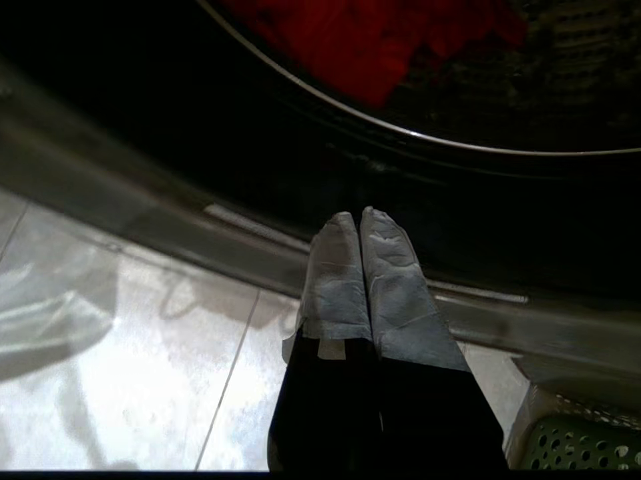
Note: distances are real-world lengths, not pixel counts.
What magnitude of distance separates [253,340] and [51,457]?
0.307 metres

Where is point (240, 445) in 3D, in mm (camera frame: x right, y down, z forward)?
(-115, 297, 626)

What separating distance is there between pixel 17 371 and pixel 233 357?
0.289 m

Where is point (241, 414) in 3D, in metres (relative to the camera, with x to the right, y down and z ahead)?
(-0.115, 0.255, 0.634)

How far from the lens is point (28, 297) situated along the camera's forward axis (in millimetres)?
611

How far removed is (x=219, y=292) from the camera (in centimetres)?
65.9

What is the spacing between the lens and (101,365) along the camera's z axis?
61.4 centimetres

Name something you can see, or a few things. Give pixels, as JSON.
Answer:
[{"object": "green perforated basket", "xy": [614, 453]}]

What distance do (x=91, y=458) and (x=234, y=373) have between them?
21.8 cm

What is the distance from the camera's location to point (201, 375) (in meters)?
0.635

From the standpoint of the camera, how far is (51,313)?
24.12 inches

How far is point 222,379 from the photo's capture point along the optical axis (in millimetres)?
639

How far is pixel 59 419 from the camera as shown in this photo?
1.947ft

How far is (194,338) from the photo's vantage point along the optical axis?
641 mm

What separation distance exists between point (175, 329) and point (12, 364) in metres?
0.217
